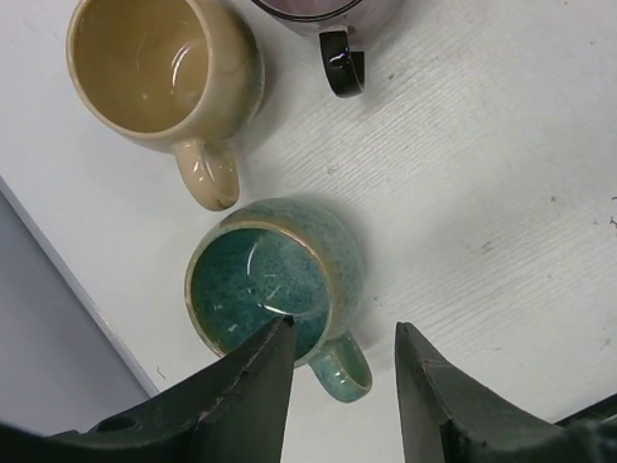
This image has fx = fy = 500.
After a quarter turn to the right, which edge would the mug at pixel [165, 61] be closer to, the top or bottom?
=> top
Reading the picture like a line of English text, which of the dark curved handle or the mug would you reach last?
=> the dark curved handle
